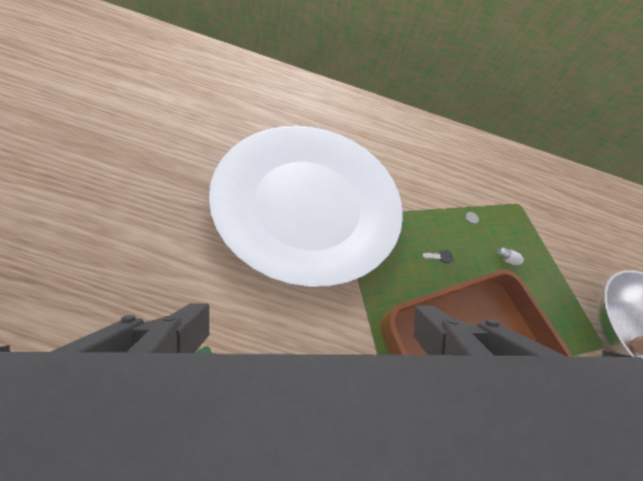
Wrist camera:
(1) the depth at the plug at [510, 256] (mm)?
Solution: Somewhere near 440 millimetres.
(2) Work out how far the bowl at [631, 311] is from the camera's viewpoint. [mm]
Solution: About 448 millimetres from the camera.
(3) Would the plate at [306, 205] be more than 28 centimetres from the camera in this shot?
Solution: yes
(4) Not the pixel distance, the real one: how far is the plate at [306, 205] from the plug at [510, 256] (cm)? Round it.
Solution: The distance is about 31 centimetres.
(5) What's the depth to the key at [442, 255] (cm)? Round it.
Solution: 43 centimetres from the camera.
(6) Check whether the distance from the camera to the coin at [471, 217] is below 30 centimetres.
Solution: no
